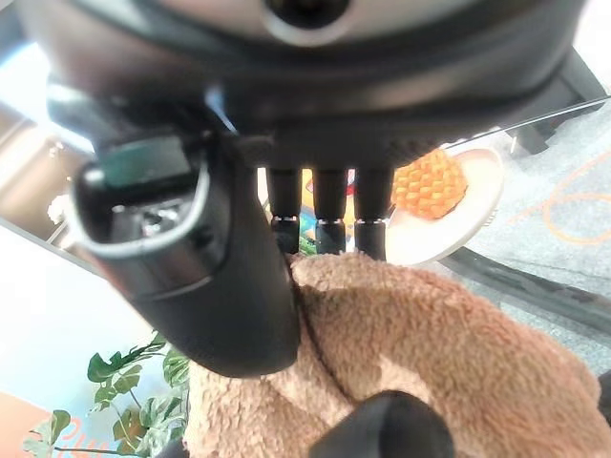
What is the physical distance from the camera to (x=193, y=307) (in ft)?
0.20

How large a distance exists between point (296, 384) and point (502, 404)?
5.4 cm

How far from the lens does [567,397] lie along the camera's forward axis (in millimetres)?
70

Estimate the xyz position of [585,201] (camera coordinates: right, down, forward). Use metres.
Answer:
(0.606, -0.079, 0.620)

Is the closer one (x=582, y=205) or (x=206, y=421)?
(x=206, y=421)

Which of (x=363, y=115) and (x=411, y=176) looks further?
(x=411, y=176)

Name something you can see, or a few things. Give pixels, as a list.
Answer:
- cloth (449, 343)
- plate (474, 205)

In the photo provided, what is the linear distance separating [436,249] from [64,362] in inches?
56.58

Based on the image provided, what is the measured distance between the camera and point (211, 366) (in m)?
0.08

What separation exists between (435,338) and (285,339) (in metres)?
0.04

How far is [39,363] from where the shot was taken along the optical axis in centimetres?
109.3

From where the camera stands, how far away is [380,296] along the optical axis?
0.278 ft

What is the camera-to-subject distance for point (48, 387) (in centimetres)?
108.1

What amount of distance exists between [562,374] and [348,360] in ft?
0.17

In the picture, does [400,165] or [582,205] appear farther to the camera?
[582,205]

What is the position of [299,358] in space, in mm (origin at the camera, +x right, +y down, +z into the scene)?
(-1, 35, 86)

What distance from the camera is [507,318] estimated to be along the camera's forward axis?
0.274 ft

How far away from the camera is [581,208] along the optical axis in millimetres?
617
